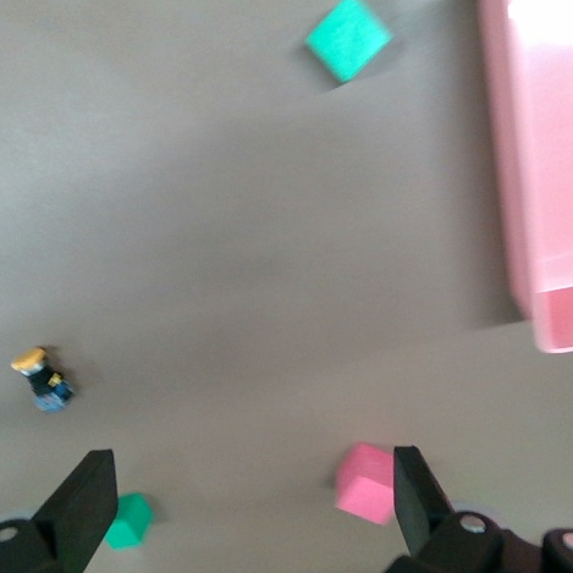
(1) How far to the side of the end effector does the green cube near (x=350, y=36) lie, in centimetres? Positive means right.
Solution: 6.5
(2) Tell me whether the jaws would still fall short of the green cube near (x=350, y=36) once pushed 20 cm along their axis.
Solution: Yes
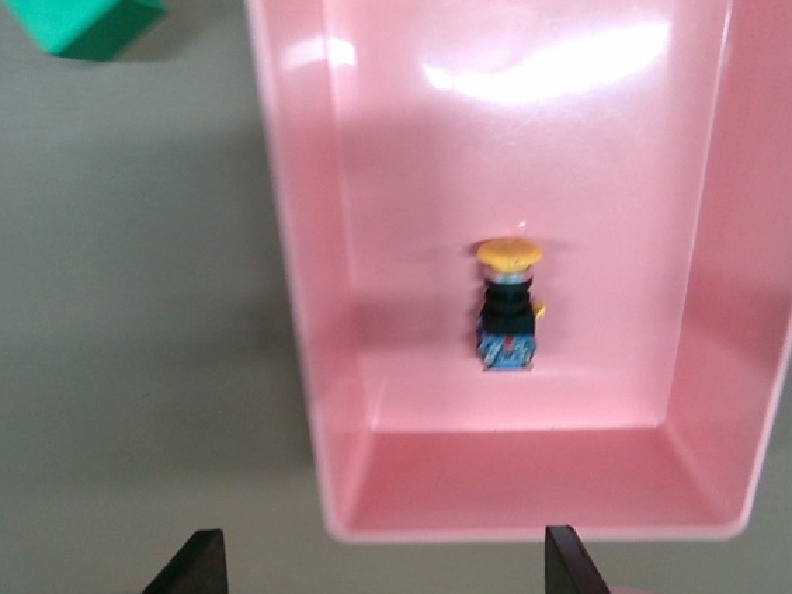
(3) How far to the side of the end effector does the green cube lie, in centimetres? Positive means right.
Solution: -15.9
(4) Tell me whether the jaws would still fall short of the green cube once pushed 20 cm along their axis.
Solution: No
